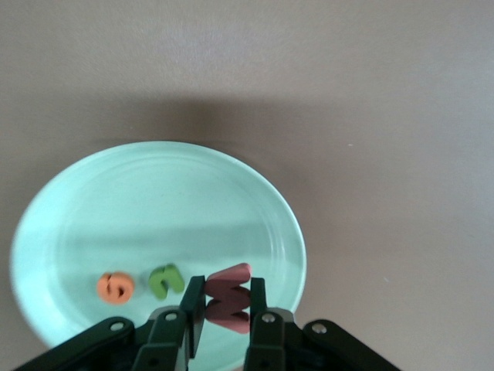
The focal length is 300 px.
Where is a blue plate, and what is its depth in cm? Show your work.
Location: (136, 208)
Edges: (12, 256), (293, 215)
Size in the image = sqrt((293 - 12)**2 + (256 - 215)**2) = 284 px
Physical size ~ 18.3 cm
Depth = focal length * physical size / size in the image = 300 * 18.3 / 284 = 19.3 cm
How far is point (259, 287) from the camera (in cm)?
14.5
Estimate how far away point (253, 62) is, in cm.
19.5
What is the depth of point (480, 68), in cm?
21.7
